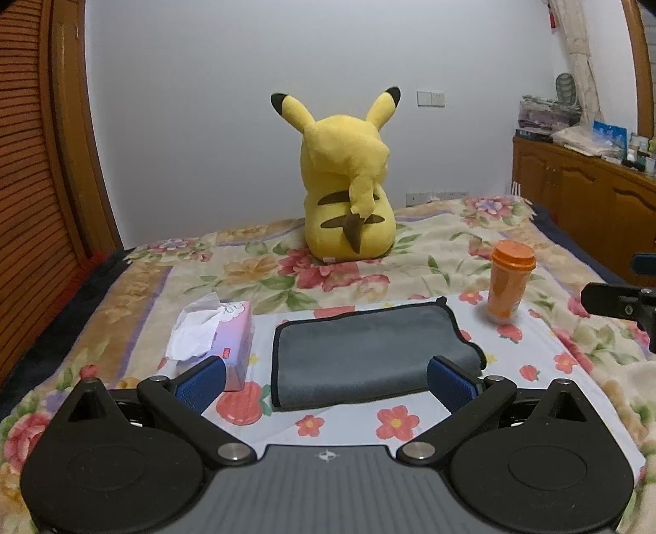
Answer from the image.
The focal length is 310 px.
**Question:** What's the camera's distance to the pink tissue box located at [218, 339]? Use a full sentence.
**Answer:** The depth of the pink tissue box located at [218, 339] is 0.424 m.

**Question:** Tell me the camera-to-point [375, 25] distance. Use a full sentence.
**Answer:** The estimated depth of point [375, 25] from the camera is 1.321 m.

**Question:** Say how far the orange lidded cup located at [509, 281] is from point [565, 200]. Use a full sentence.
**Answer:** The real-world distance between the orange lidded cup located at [509, 281] and point [565, 200] is approximately 1.337 m.

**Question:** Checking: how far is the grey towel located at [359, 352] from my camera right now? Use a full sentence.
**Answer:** The distance from the camera to the grey towel located at [359, 352] is 0.453 m.

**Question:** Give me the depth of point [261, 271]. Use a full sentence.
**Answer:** The estimated depth of point [261, 271] from the camera is 0.789 m.

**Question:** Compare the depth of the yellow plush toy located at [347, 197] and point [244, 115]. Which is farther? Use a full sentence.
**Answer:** In this photo, of the yellow plush toy located at [347, 197] and point [244, 115], the more distant one is point [244, 115].

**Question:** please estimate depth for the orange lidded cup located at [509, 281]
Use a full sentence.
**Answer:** From the lens, the orange lidded cup located at [509, 281] is about 0.447 m away.

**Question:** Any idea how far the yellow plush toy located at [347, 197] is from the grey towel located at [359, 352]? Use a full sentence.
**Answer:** Taking depth into account, the yellow plush toy located at [347, 197] and the grey towel located at [359, 352] are 0.403 m apart.

